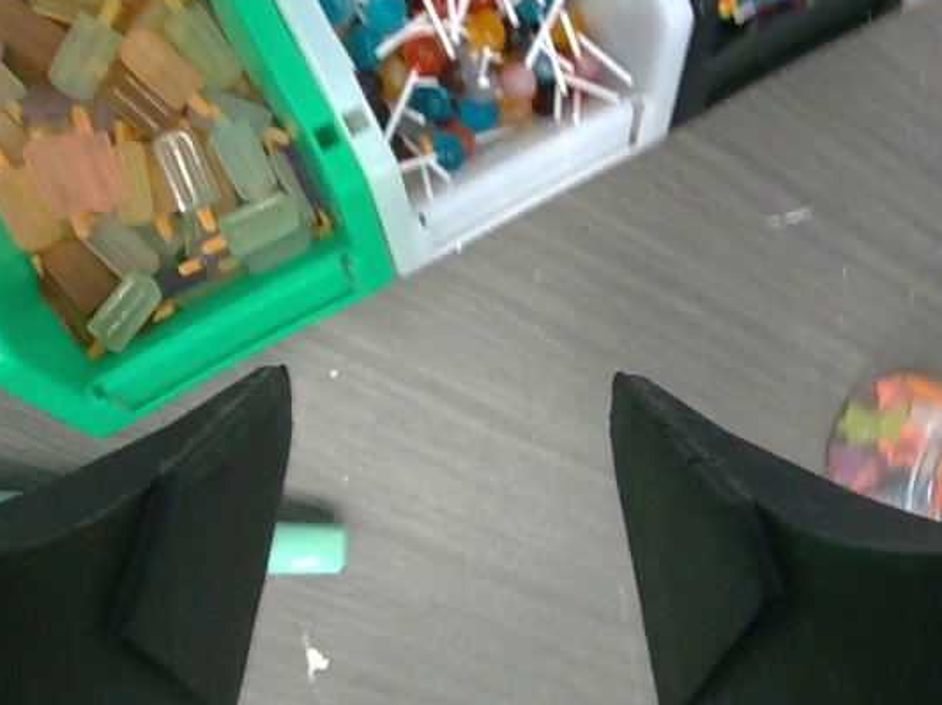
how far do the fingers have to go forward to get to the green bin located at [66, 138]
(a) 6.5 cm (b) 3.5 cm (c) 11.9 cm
(c) 11.9 cm
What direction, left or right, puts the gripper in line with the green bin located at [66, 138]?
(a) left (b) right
(a) left
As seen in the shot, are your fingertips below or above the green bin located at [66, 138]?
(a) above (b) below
(b) below
